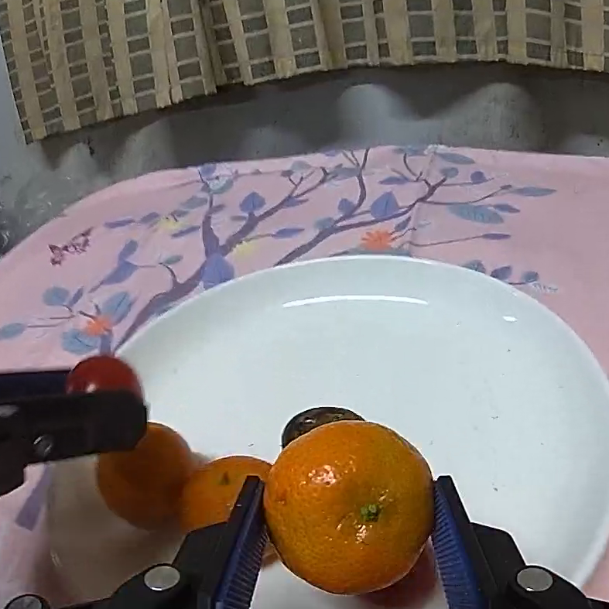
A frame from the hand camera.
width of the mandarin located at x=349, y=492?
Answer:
around 4.0 cm
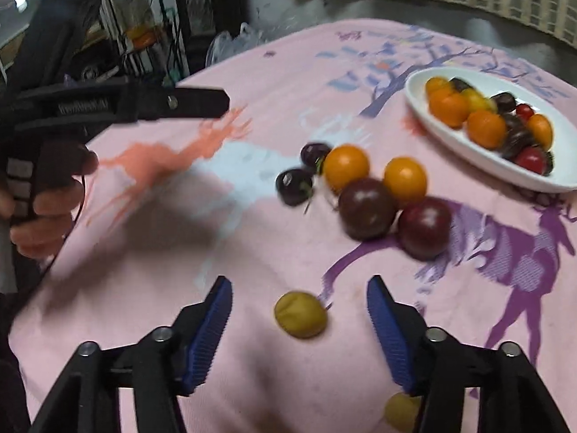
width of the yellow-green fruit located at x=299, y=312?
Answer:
around 2.5 cm
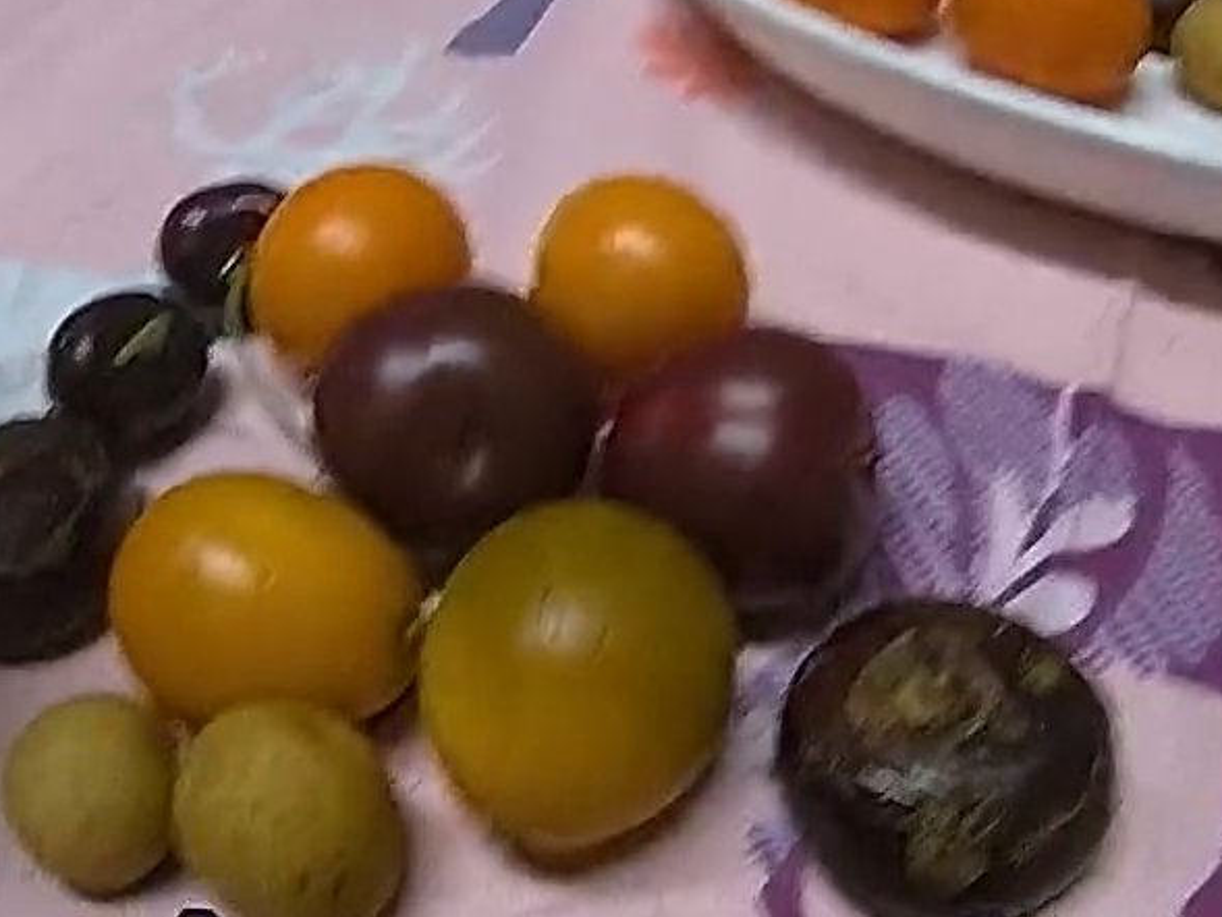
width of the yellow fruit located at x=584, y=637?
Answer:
around 3.8 cm
